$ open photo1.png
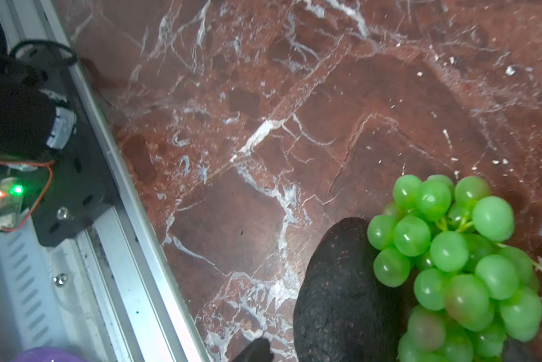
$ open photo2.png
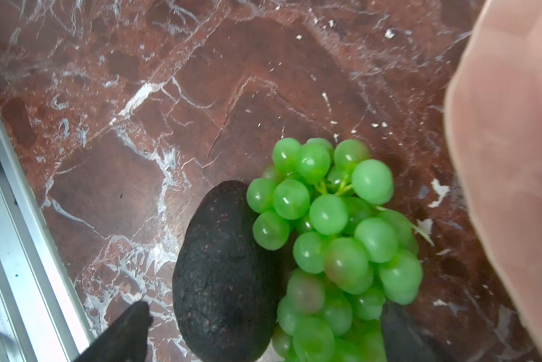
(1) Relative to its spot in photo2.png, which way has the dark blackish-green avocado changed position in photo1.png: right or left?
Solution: Right.
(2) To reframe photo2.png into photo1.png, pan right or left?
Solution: Left.
